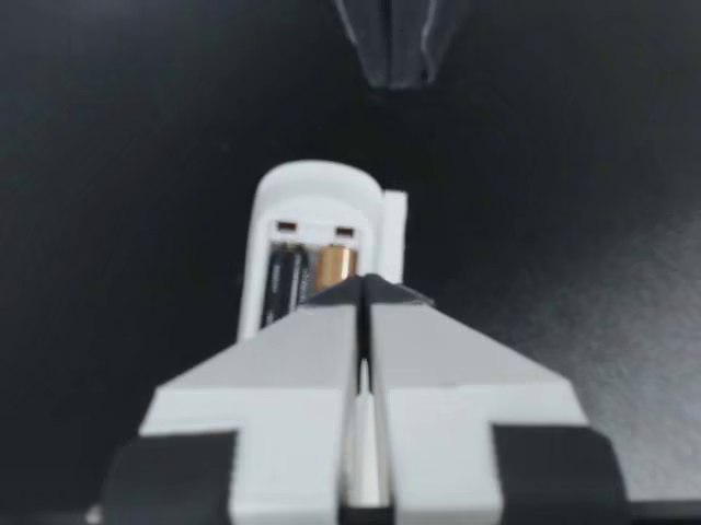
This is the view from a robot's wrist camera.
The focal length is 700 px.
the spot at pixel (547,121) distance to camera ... 28.4 cm.
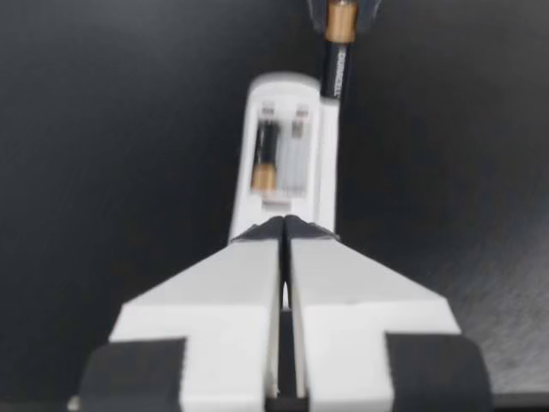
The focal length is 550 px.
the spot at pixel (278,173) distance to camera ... 30.6 cm.
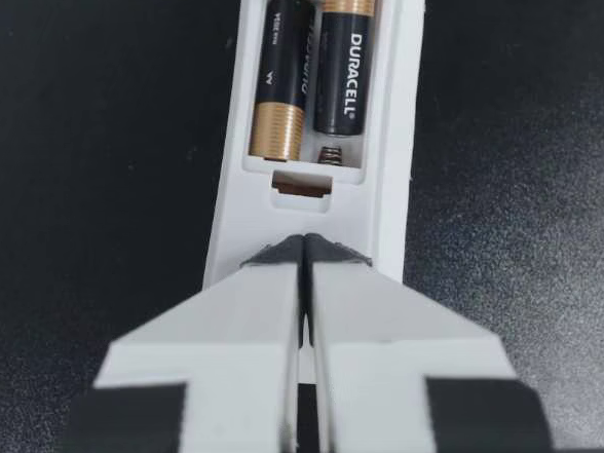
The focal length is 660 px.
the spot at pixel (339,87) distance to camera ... 17.6 cm.
